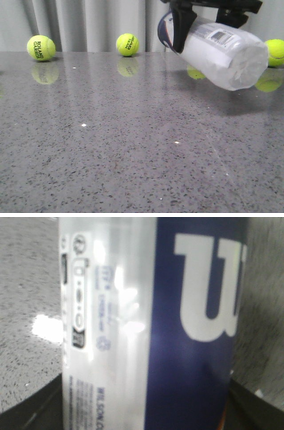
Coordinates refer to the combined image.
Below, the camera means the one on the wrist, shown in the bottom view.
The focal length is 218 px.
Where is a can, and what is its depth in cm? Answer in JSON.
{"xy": [151, 328], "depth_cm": 6.4}
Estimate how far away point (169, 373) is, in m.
0.067
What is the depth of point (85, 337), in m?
0.069
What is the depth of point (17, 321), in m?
0.202
